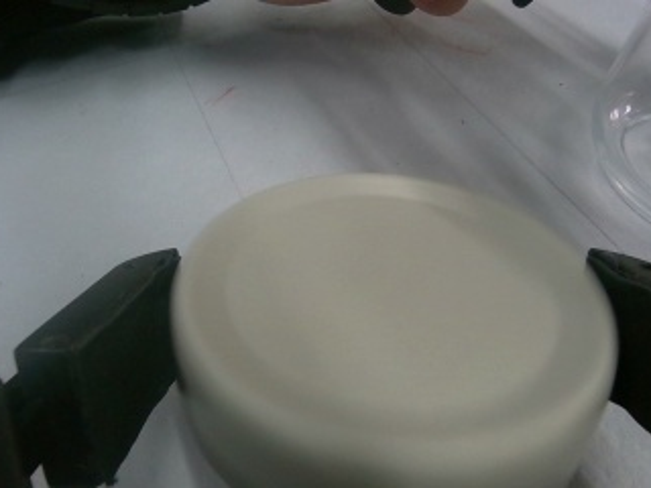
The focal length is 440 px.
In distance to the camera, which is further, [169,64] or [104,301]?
[169,64]

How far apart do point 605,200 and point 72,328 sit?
14.5cm

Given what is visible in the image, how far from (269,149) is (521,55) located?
0.371ft

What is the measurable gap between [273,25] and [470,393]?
0.613 feet

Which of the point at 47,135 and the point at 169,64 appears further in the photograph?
the point at 169,64

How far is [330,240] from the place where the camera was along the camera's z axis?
8.2 cm

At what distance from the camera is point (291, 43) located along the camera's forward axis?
0.19 metres

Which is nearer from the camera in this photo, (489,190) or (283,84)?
(489,190)

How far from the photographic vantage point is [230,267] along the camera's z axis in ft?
0.25

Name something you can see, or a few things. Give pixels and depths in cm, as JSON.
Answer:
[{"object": "cream lid", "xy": [395, 330], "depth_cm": 6.8}]

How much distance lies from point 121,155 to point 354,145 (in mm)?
81

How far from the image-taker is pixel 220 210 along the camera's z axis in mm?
139

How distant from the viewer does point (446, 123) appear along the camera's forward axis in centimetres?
15.8

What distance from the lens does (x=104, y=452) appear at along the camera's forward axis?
6.5cm

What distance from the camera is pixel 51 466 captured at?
0.06 meters

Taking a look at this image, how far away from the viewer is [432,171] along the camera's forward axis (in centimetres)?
14.5

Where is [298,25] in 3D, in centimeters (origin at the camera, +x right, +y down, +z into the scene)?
(-1.2, -9.8, 19.7)

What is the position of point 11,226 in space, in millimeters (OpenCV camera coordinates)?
(-97, -5, 139)
